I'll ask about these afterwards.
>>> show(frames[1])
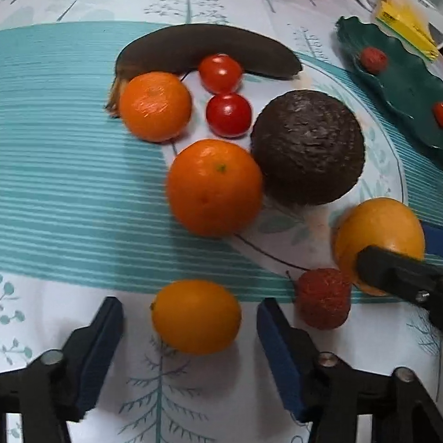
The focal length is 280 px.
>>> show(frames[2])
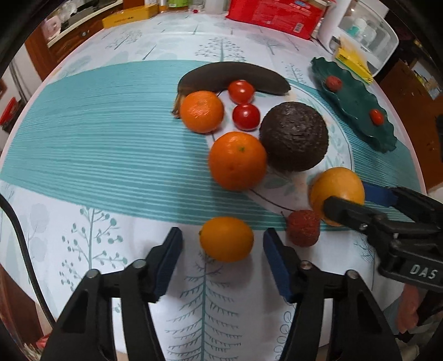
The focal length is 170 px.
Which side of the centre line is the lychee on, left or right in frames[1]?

Right.

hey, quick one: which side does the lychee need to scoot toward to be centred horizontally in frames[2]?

Left.

